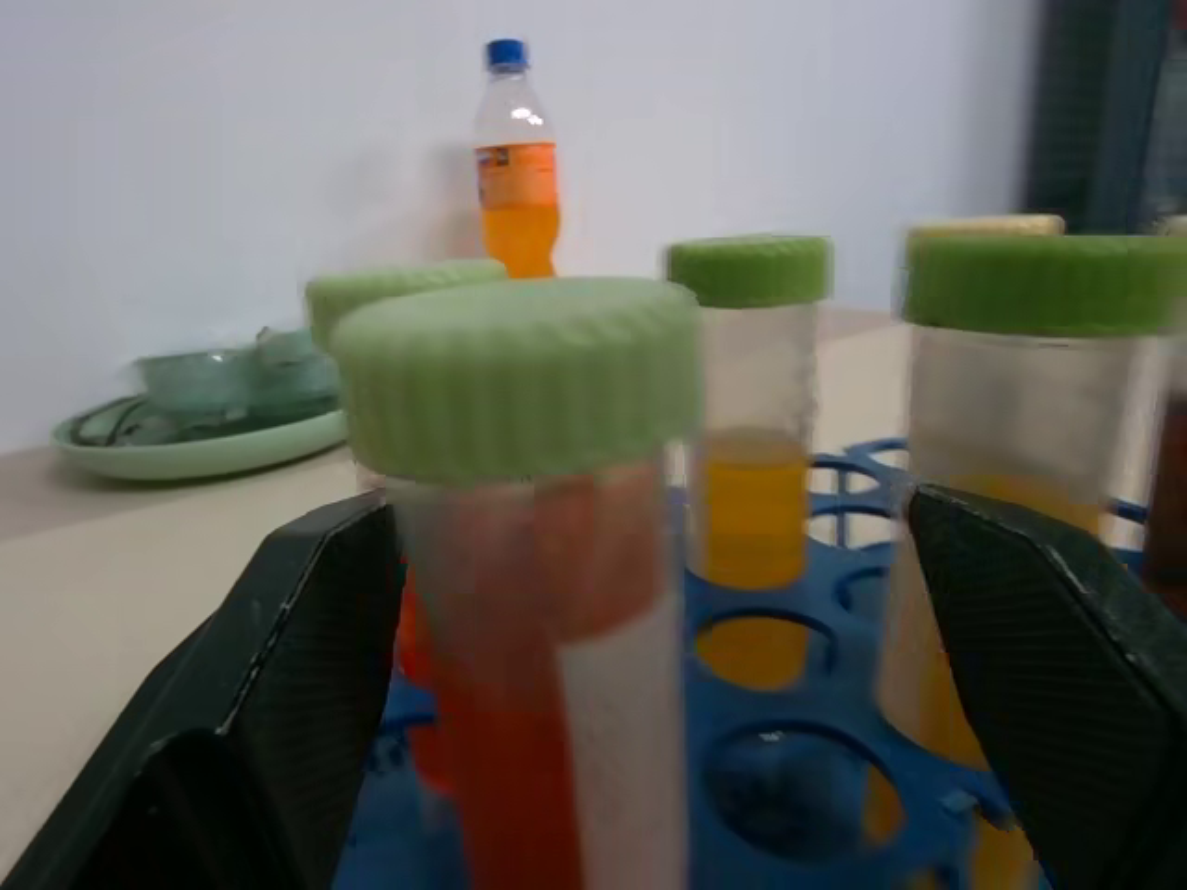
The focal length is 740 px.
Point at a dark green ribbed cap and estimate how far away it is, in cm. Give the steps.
Position in the image: (752, 269)
Opposite edges: (666, 271), (831, 271)
Span in the image = 831 − 666 = 165 px
Physical span ≈ 3.6 cm
Depth = focal length × physical span / span in the image = 740 × 3.6 / 165 = 16.1 cm
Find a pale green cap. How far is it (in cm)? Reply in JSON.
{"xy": [475, 384], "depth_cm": 6.3}
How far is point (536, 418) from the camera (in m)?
0.063
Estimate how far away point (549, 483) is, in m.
0.067
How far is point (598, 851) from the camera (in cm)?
8.3
